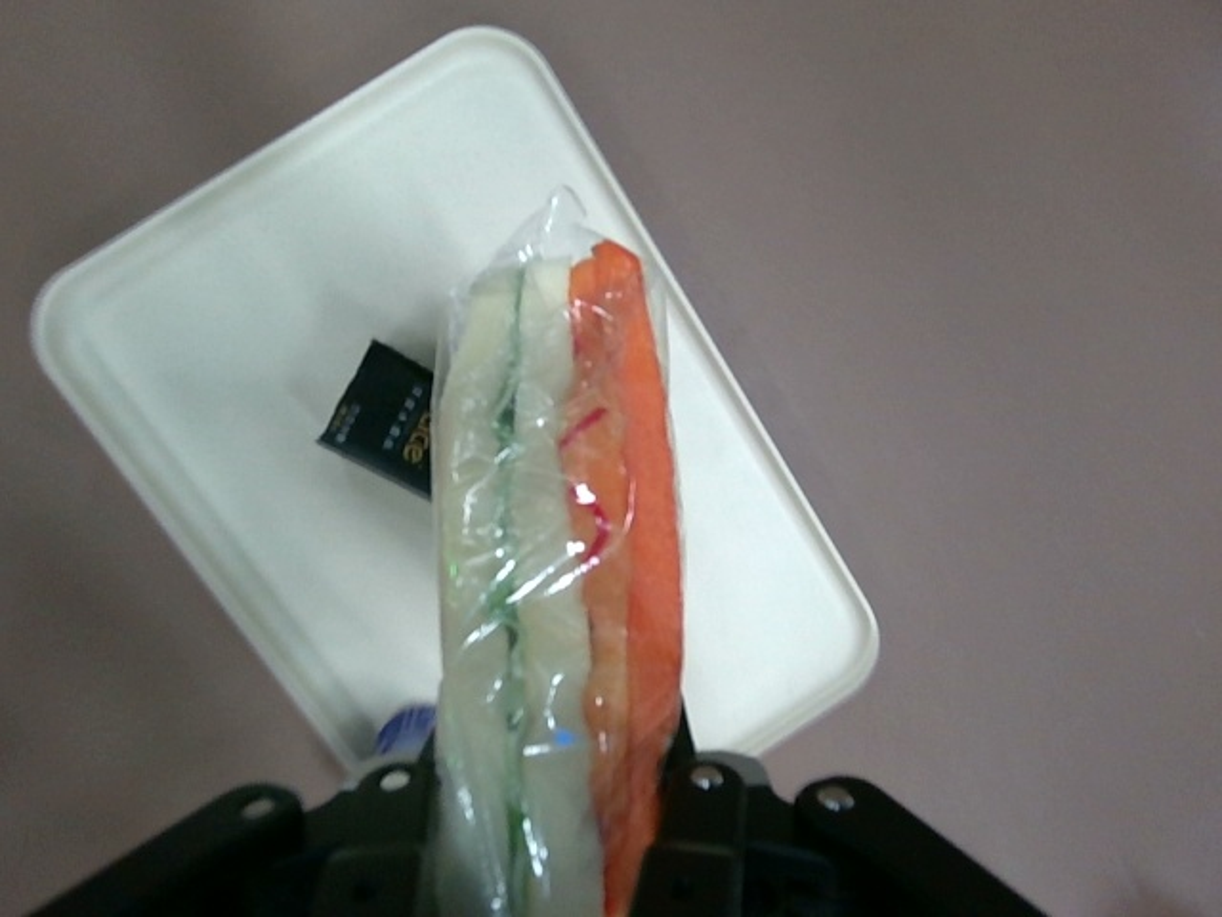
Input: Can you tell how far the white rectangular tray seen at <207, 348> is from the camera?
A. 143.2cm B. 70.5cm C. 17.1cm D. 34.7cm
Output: D
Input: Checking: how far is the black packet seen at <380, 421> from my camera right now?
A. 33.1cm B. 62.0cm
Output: A
